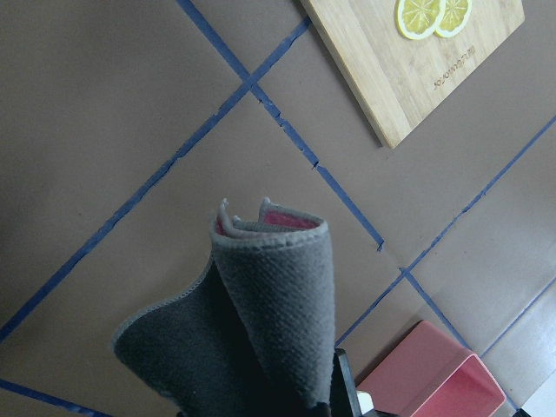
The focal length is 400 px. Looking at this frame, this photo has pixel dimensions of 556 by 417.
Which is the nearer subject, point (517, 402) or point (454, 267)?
point (454, 267)

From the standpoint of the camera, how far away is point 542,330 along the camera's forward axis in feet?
3.135

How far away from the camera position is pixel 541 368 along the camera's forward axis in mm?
1056

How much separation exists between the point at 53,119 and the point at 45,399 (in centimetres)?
30.6

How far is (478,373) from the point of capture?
76.5cm

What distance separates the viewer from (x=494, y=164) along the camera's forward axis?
24.25 inches

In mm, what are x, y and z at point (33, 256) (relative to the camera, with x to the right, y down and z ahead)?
(-226, 42, 372)

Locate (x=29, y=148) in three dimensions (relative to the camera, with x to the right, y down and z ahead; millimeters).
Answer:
(-207, -51, 335)

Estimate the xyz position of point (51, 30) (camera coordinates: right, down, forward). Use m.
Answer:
(-0.175, -0.139, 0.310)

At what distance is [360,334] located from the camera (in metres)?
0.641

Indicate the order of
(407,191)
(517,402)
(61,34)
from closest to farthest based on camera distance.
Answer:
(61,34), (407,191), (517,402)

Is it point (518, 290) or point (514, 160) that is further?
point (518, 290)

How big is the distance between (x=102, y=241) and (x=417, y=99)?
0.383 meters

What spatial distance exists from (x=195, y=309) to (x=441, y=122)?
1.521 feet

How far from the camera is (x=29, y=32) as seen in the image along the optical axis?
0.998 ft

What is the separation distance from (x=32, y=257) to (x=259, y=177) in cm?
23.2

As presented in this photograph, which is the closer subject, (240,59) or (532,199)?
(240,59)

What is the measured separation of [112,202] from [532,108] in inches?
23.47

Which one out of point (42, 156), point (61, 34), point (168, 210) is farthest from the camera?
point (168, 210)

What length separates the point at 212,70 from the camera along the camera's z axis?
375 millimetres

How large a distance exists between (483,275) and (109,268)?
63.5 cm

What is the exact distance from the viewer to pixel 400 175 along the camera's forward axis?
0.536 metres

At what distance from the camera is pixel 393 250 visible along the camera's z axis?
23.32 inches
